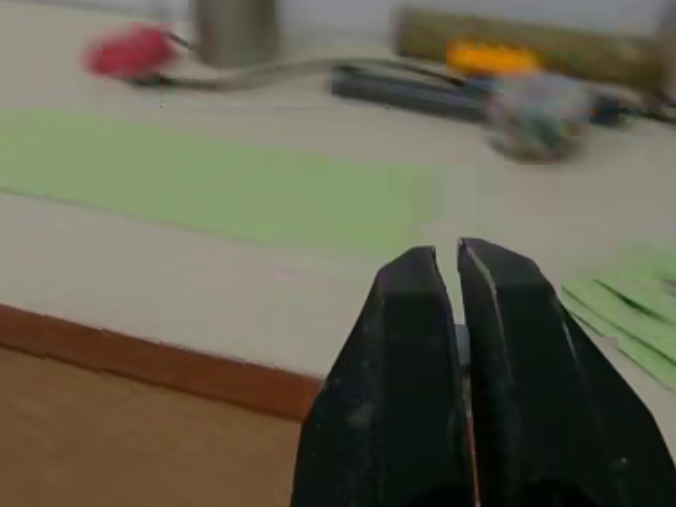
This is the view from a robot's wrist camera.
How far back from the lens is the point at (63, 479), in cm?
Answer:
21.7 cm
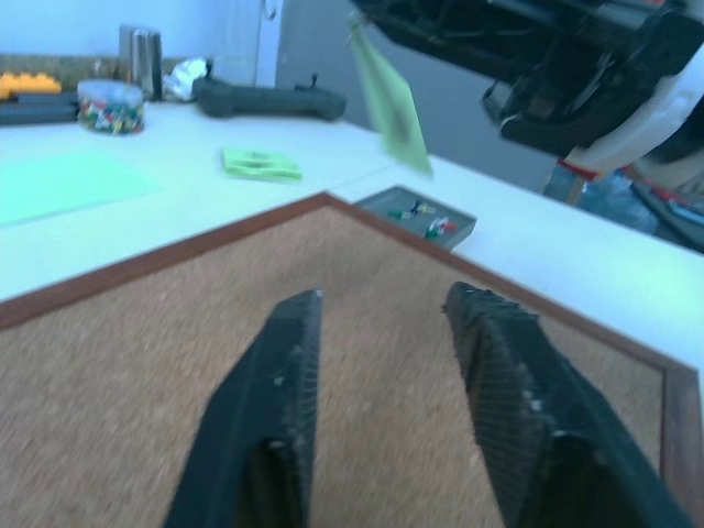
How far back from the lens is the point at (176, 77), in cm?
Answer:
62.4 cm
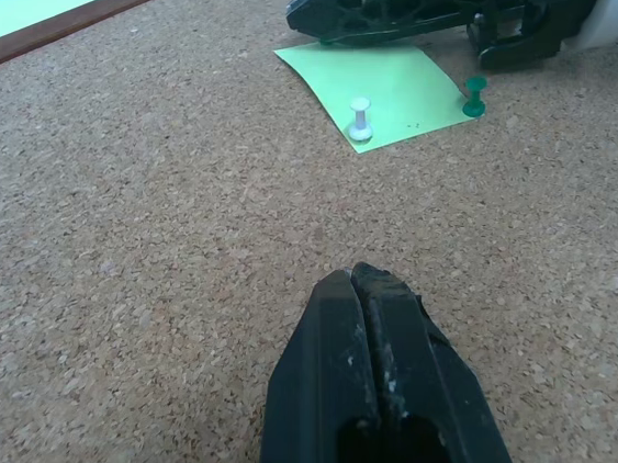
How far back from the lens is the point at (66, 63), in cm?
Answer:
18.6 cm
